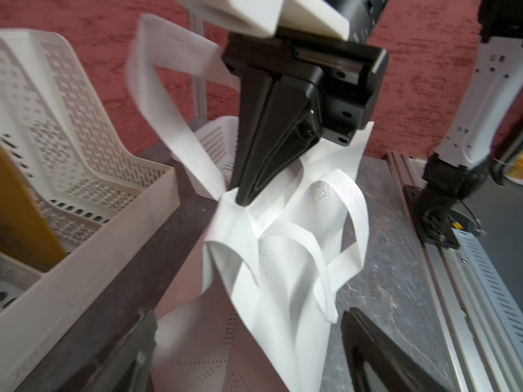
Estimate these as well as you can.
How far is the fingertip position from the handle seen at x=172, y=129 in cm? Around 10.1 centimetres, I'd say.
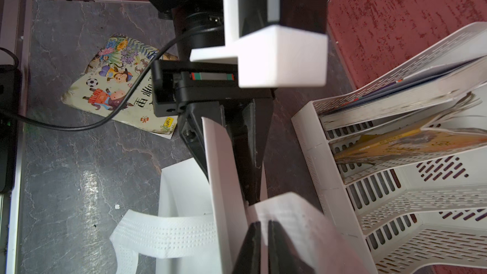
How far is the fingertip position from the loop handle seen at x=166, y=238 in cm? Around 7.4 centimetres, I'd say.
